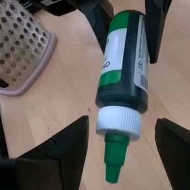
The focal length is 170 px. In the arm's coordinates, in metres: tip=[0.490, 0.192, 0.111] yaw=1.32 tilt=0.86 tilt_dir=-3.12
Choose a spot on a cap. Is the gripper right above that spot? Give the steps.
Cap: at (118, 121)
Spot straight below the gripper: (124, 123)
Offset right in the picture ≈ 0.001 m
Offset up in the picture ≈ -0.004 m
Picture right, in the arm's axes = (cos(yaw), sin(yaw)) = (cos(1.32), sin(1.32)) = (0.248, 0.969)
Picture up, in the arm's axes = (-sin(yaw), cos(yaw)) = (-0.969, 0.248)
Move = offset right · picture right + offset up · picture up = 0.001 · (0.248, 0.969) + (-0.004) · (-0.969, 0.248) = (0.004, 0.000) m
Goal = tip + move = (0.490, 0.192) + (0.004, 0.000) = (0.494, 0.192) m
Distance to move = √(0.004² + 0.000²) = 0.004 m
Lined up (within 0.02 m)? 0.004 < 0.02, so yes
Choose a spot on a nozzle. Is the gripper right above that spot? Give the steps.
Nozzle: at (114, 154)
Spot straight below the gripper: (124, 123)
Offset right in the picture ≈ -0.003 m
Offset up in the picture ≈ -0.020 m
Picture right, in the arm's axes = (cos(yaw), sin(yaw)) = (cos(1.32), sin(1.32)) = (0.248, 0.969)
Picture up, in the arm's axes = (-sin(yaw), cos(yaw)) = (-0.969, 0.248)
Move = offset right · picture right + offset up · picture up = -0.003 · (0.248, 0.969) + (-0.020) · (-0.969, 0.248) = (0.019, -0.008) m
Goal = tip + move = (0.490, 0.192) + (0.019, -0.008) = (0.509, 0.184) m
Distance to move = √(0.019² + (-0.008)²) = 0.021 m
Lined up (within 0.02 m)? 0.021 ≥ 0.02, so no
